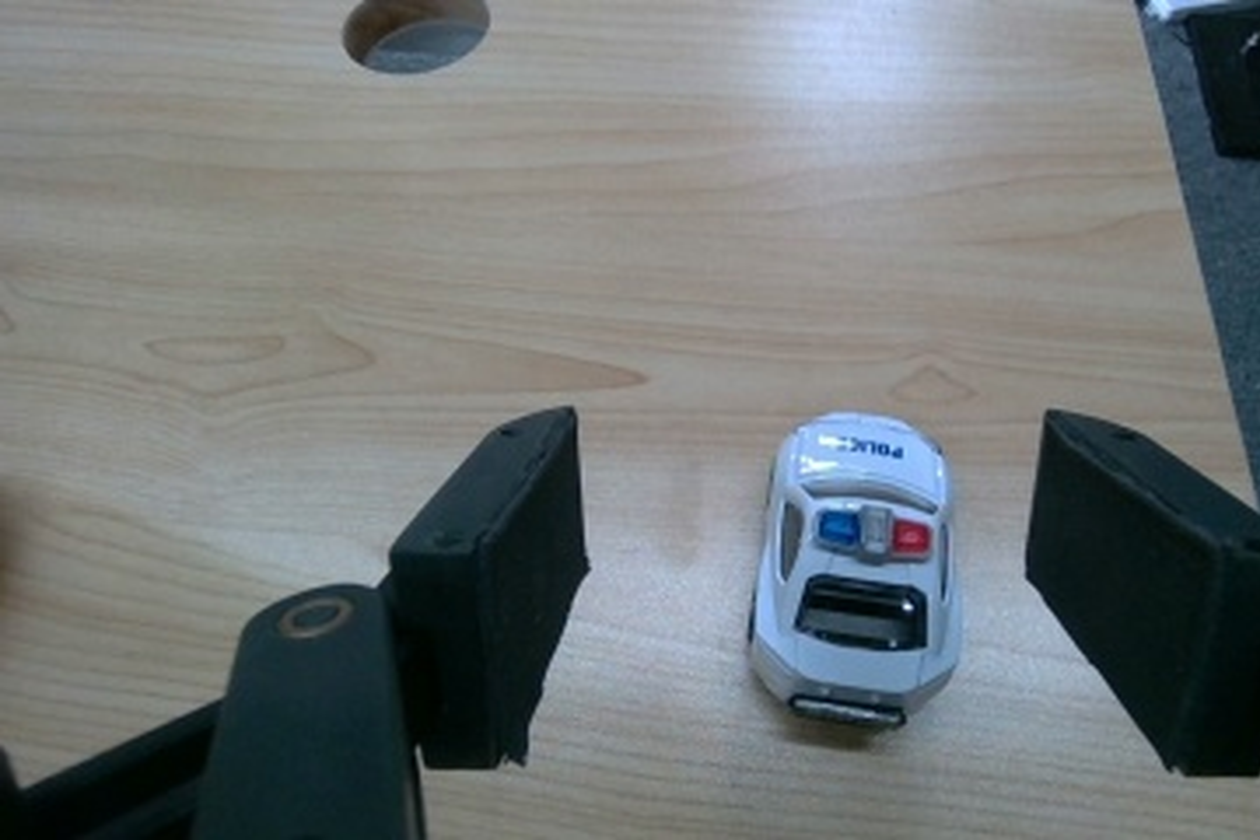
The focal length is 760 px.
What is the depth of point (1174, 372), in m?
0.199
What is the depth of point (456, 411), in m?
0.192
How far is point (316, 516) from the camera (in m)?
0.179
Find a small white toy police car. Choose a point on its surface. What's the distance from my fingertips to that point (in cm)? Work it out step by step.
Where the fingertips would meet: pixel (800, 463), depth ≈ 11.2 cm
Small white toy police car: pixel (859, 603), depth ≈ 14.1 cm
Forward = object depth − fingertip depth = 14.1 − 11.2 = 2.9 cm
Right of the fingertips ≈ 1.3 cm
Down from the fingertips ≈ 2.8 cm
Total distance = √(forward² + right² + down²) = √(2.9² + 1.3² + 2.8²) = 4.2 cm
